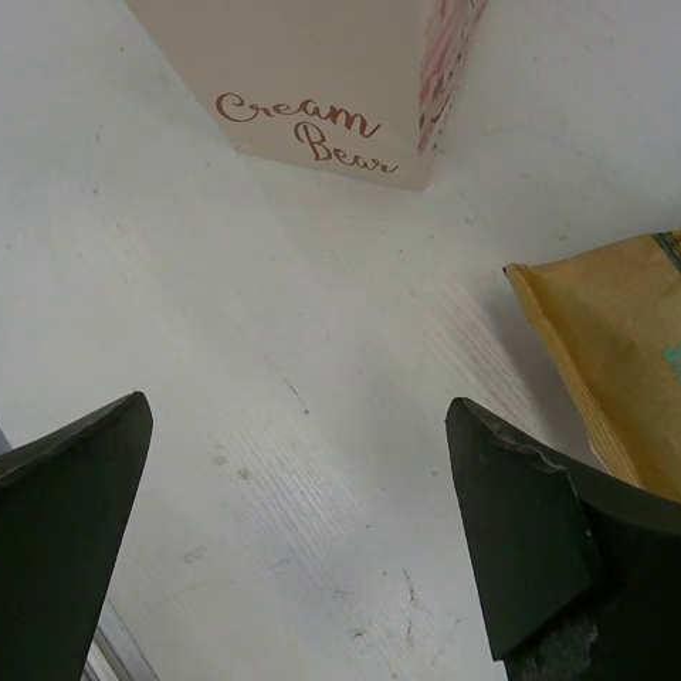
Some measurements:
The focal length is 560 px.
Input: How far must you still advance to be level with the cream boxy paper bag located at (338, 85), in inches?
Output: 5.2 in
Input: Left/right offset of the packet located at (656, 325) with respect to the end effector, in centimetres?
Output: 13.2 cm right
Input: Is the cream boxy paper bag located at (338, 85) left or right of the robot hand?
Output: Right
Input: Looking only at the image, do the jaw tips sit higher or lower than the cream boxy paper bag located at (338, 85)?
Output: Lower
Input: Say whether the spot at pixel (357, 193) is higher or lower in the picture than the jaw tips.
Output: Higher
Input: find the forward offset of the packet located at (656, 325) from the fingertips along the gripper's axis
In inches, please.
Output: 2.3 in
